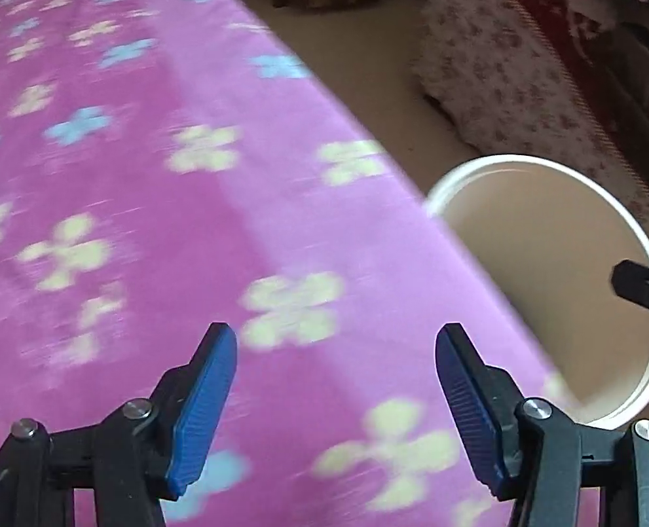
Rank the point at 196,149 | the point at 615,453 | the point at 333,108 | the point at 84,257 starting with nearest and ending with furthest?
the point at 615,453, the point at 84,257, the point at 196,149, the point at 333,108

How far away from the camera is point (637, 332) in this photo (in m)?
0.302

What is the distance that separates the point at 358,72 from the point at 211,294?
987 mm

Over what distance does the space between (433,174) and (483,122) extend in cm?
16.0

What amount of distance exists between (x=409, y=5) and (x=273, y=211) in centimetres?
146.9

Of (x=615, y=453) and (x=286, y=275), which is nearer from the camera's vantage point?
(x=615, y=453)

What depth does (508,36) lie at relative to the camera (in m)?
0.587

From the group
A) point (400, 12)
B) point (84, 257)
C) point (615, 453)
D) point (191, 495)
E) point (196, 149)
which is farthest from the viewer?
point (400, 12)

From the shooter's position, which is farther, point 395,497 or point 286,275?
point 286,275

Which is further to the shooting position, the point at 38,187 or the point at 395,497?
the point at 38,187

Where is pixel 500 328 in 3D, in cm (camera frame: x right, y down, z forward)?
(7.9, 3.1, 16.9)

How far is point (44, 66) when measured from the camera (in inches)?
9.89

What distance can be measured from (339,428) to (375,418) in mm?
14

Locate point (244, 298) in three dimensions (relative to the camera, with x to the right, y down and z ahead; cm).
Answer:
(-3.4, 1.5, 16.7)

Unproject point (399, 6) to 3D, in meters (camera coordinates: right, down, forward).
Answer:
(0.274, -0.940, 1.246)

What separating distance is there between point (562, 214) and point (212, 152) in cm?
35.5

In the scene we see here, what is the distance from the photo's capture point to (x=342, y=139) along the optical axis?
22.1 centimetres

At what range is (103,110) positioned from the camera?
22.3 cm

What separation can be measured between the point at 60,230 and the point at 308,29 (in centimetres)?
117.4

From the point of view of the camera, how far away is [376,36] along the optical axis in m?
1.106

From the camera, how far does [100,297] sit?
0.525 feet

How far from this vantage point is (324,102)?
23.8 cm

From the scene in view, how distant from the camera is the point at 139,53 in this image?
25.9cm
